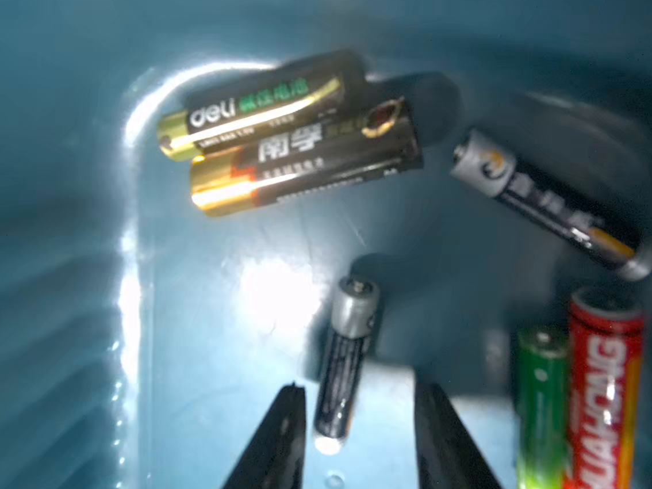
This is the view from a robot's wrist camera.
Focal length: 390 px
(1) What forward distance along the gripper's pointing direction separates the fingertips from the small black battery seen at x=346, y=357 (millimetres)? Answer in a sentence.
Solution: The approach-axis offset between the TCP and the small black battery seen at x=346, y=357 is 6 mm.
